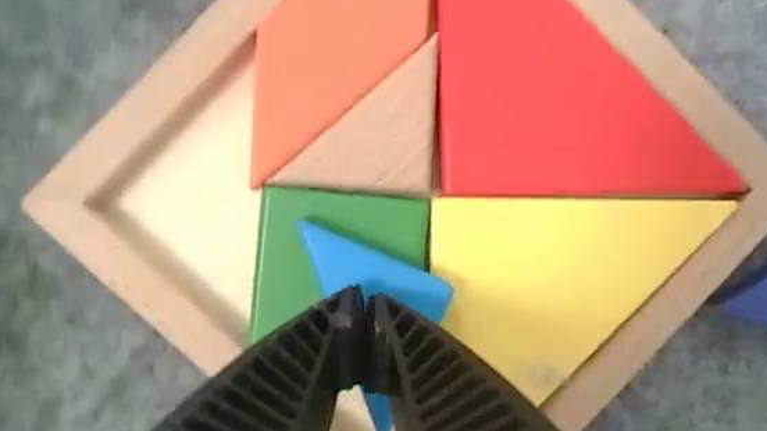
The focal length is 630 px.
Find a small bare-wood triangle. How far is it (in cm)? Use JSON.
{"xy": [385, 142], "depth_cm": 13.3}
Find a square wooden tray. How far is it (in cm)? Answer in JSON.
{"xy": [645, 45], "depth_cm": 13.7}
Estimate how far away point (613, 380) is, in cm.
14.0
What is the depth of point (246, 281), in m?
0.140
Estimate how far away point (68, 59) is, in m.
0.138
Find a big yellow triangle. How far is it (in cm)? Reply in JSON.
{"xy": [552, 271], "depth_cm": 13.7}
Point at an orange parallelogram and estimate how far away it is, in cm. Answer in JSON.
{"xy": [348, 35], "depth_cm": 13.2}
